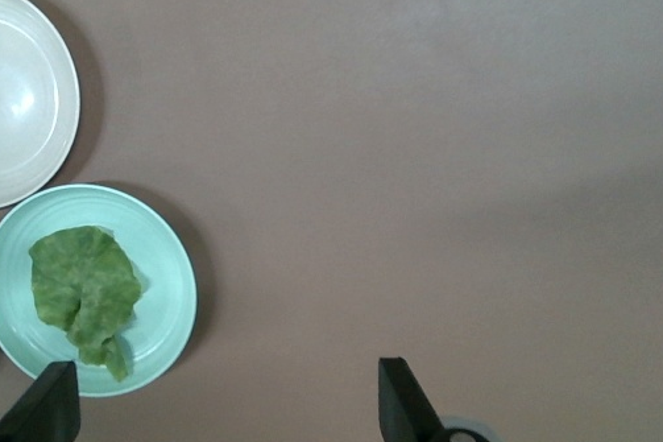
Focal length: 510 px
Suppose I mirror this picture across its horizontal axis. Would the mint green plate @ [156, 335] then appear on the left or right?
left
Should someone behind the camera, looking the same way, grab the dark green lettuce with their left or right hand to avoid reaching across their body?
left
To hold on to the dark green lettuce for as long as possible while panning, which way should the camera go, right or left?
left
